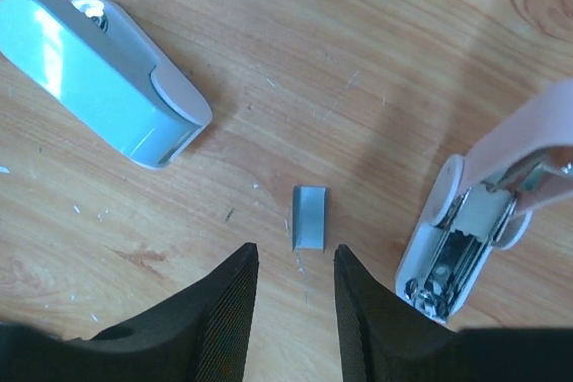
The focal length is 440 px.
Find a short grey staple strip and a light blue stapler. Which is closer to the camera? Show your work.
Short grey staple strip: pixel (310, 218), depth ≈ 17.3 cm
Light blue stapler: pixel (99, 77), depth ≈ 13.2 cm
Comparison: 13.2 < 17.3
Closer: light blue stapler
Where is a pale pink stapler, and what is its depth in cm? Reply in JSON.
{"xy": [516, 194], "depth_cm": 13.9}
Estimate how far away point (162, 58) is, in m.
0.158
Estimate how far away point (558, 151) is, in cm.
9.5
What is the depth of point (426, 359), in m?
0.041
